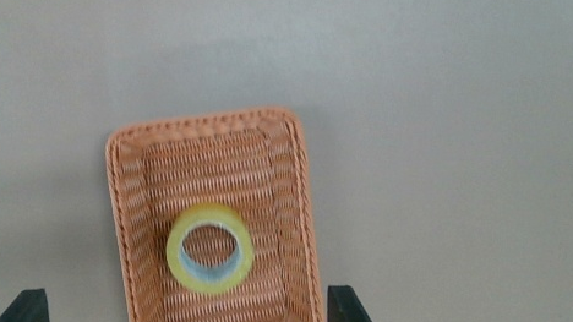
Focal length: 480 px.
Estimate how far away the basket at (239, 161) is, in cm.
60.4
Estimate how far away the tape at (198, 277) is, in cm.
62.4
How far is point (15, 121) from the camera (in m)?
0.634
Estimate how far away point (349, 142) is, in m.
0.644
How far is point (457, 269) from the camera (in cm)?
66.1
